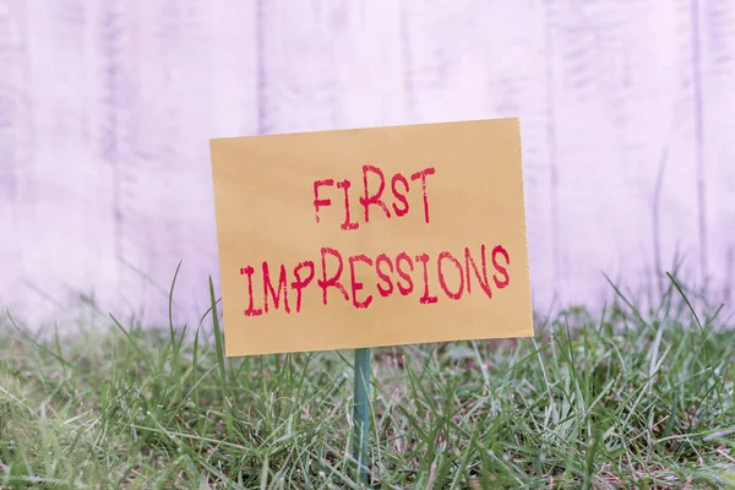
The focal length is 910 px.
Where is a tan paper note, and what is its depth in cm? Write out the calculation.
Location: (373, 237)
Edge pixels: (221, 246), (524, 227)
Apparent size = √((524 - 221)² + (246 - 227)²) = 304 px
Actual size ≈ 14.7 cm
Distance from the camera = focal length · actual size / apparent size = 910 · 14.7 / 304 = 44.0 cm
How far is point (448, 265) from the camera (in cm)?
44.1
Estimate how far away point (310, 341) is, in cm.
43.8
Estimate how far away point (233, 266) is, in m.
0.438
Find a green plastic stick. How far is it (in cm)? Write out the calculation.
Location: (361, 412)
Edge pixels: (361, 349), (363, 480)
Apparent size = √((363 - 361)² + (480 - 349)²) = 131 px
Actual size ≈ 6.4 cm
Distance from the camera = focal length · actual size / apparent size = 910 · 6.4 / 131 = 44.5 cm
